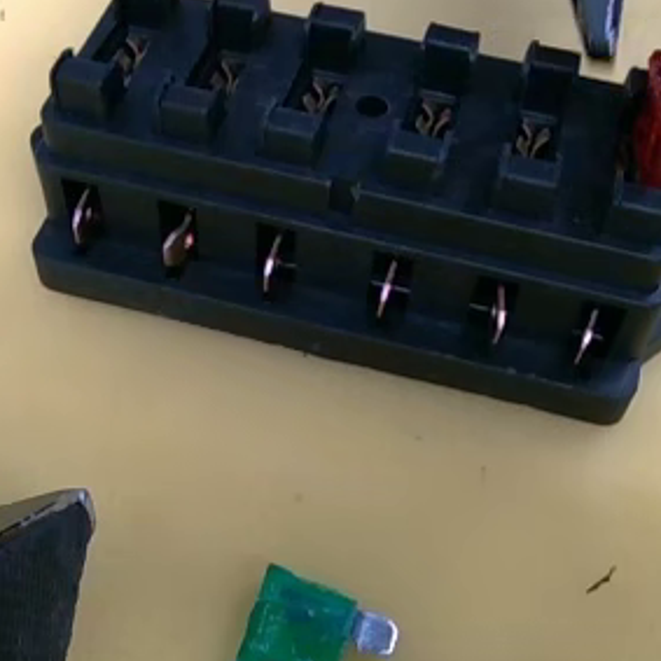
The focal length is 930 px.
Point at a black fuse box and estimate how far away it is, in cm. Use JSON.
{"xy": [421, 209], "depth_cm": 12.4}
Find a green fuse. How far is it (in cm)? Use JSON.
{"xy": [302, 622], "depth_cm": 11.5}
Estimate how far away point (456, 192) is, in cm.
12.5
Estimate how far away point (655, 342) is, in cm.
13.7
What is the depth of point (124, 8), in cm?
14.1
